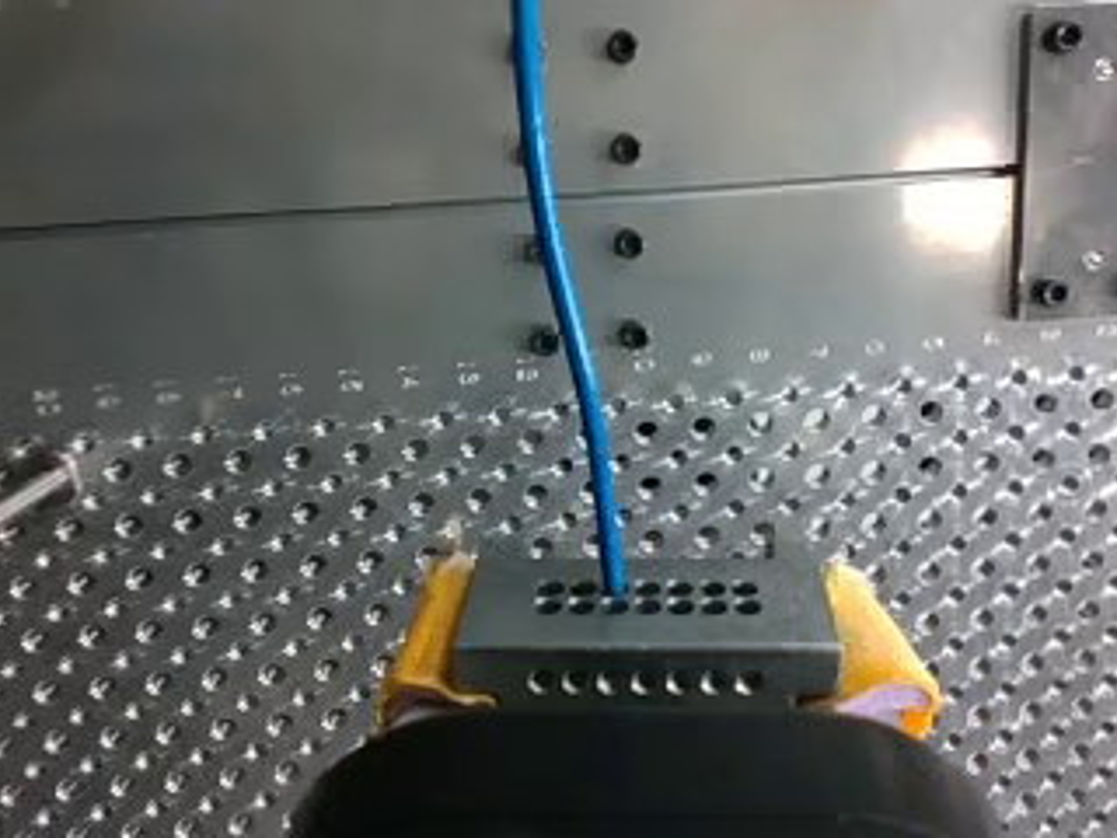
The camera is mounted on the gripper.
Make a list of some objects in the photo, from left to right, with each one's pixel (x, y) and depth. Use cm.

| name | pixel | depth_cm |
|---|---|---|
| black screw | [546, 340] | 35.3 |
| black screw | [619, 47] | 33.0 |
| black screw | [623, 148] | 33.9 |
| black screw | [626, 242] | 34.7 |
| black screw | [633, 336] | 35.5 |
| black screw | [1045, 291] | 35.2 |
| black screw | [1062, 36] | 33.2 |

